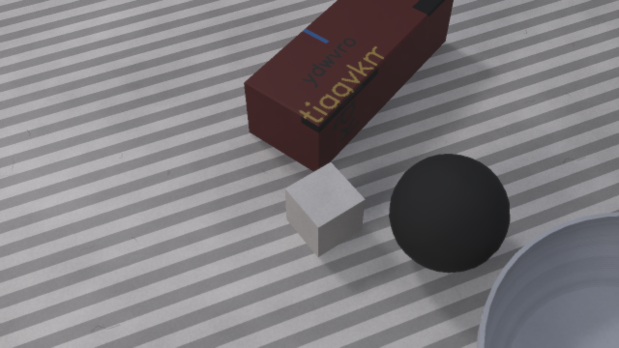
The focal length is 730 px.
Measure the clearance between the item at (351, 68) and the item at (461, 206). 0.035 meters
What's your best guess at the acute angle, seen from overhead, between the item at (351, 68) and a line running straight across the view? 52 deg
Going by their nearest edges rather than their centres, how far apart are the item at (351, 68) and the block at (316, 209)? 0.010 meters
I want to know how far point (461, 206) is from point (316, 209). 0.053 meters
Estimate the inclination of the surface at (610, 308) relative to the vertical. 90 deg
